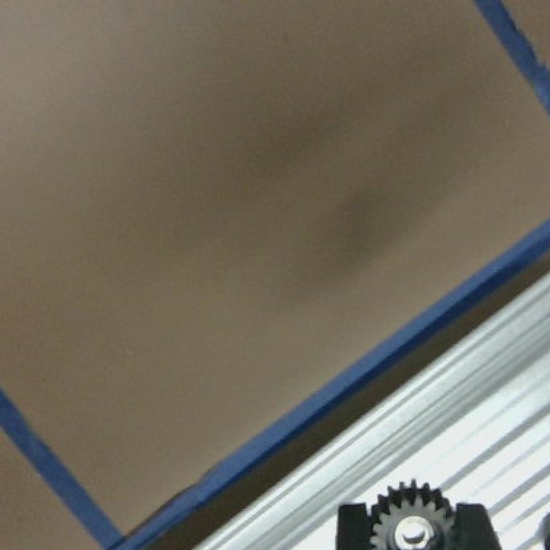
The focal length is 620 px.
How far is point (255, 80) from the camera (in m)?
0.232
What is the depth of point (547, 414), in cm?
24.5
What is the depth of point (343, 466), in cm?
24.5
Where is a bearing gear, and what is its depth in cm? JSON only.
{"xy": [411, 519], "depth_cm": 14.5}
